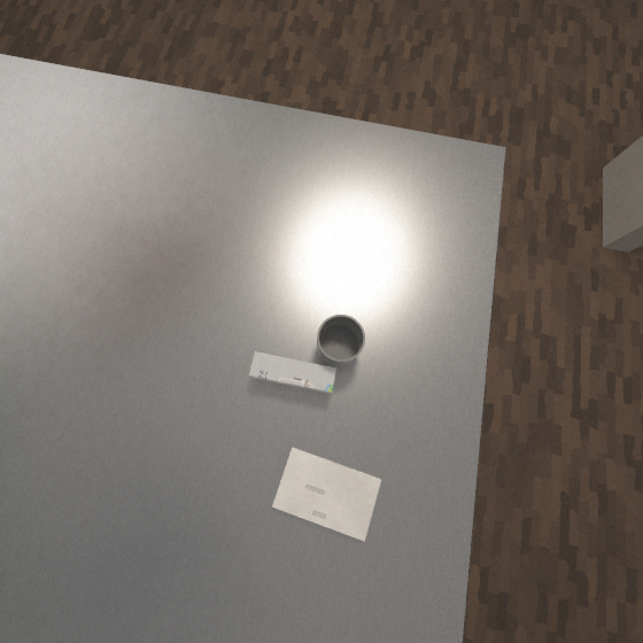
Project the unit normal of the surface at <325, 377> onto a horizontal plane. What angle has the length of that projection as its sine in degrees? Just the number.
0
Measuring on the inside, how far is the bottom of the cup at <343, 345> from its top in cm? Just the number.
3.9
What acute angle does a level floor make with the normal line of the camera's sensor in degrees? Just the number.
76
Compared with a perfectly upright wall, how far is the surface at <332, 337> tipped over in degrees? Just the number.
90
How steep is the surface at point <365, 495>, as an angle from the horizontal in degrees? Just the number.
0
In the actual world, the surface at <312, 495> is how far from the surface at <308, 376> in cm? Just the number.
12.1
